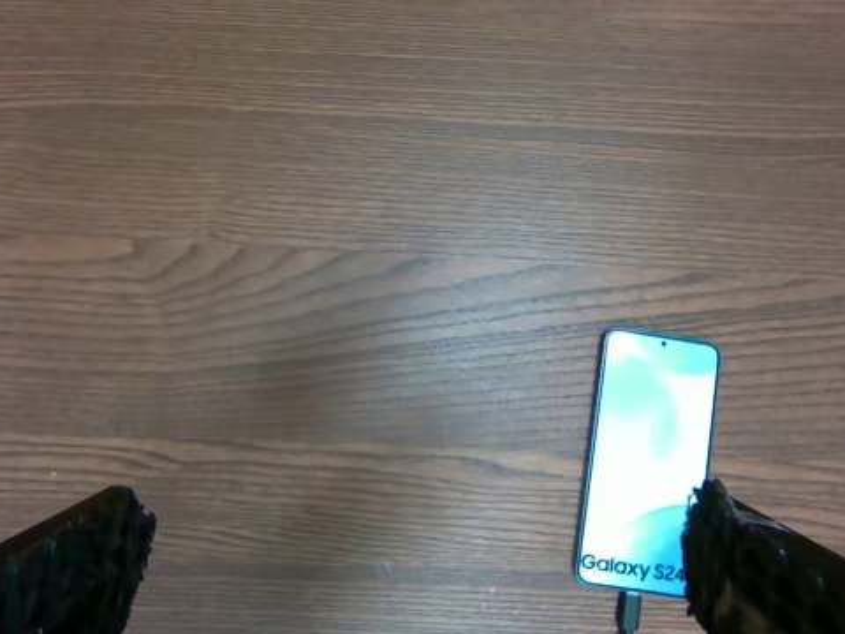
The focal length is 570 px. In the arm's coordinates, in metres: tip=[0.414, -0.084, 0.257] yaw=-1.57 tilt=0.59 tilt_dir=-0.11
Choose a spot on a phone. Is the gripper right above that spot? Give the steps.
Phone: at (659, 372)
Spot straight below the gripper: (390, 425)
Offset right in the image: about 0.168 m
Offset up in the image: about 0.035 m
Image right, in the arm's axes = (cos(yaw), sin(yaw)) = (cos(-1.57), sin(-1.57)) = (0.001, -1.000)
Image up, in the arm's axes = (-sin(yaw), cos(yaw)) = (1.000, 0.001)
Move = offset right * image right + offset up * image up = 0.168 * (0.001, -1.000) + 0.035 * (1.000, 0.001) = (0.035, -0.168) m
Target = tip + move = (0.414, -0.084) + (0.035, -0.168) = (0.449, -0.252) m
Length of the move = sqrt(0.035^2 + (-0.168)^2) = 0.172 m
Lined up (within 0.02 m)? 0.172 >= 0.02, so no
